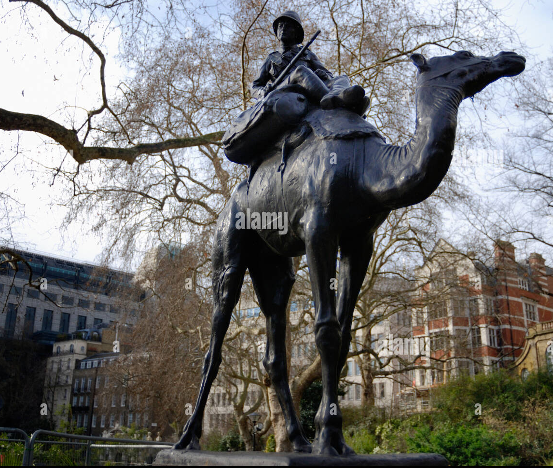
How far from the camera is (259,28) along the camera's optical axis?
609 inches

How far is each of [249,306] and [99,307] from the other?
149ft

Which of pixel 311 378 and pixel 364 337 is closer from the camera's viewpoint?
pixel 311 378

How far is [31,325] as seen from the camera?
177ft

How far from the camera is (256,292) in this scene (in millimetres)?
3877

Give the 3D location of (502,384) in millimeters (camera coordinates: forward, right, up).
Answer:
(22864, 9543, -6352)

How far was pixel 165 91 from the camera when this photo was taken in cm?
1762

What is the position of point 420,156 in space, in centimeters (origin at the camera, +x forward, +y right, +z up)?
(285, 75, 41)

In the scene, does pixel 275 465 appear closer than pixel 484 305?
Yes

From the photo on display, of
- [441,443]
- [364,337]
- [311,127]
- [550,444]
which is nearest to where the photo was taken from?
[311,127]

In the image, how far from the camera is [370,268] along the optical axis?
67.9 feet

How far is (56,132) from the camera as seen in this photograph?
10.8 meters

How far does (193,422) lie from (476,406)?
20236mm

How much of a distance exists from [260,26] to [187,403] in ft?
44.1

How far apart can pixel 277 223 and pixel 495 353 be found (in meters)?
40.1

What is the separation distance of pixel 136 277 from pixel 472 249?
41.1 ft

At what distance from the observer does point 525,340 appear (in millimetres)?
32108

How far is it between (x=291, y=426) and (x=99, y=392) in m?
54.1

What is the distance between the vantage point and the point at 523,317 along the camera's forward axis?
39.7m

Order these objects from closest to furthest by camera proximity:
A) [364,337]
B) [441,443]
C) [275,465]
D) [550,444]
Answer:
[275,465]
[441,443]
[550,444]
[364,337]

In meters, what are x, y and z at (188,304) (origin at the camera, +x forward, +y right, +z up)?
(17.88, -2.95, -2.35)

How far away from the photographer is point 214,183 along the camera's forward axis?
60.5ft
